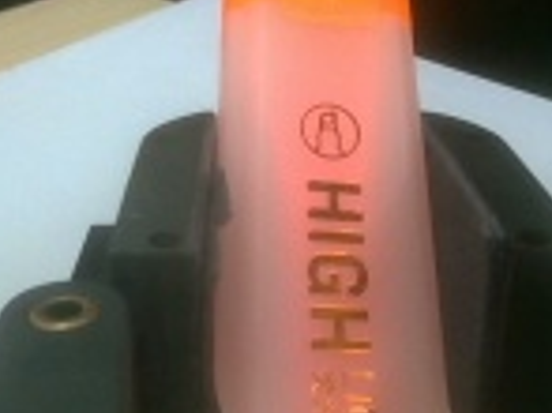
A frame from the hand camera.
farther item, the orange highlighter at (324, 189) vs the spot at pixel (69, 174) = spot at pixel (69, 174)
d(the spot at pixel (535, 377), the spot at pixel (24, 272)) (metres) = 0.26
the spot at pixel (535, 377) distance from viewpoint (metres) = 0.07
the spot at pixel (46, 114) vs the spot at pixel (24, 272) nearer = spot at pixel (24, 272)
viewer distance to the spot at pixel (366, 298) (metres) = 0.08
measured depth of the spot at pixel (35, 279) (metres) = 0.30
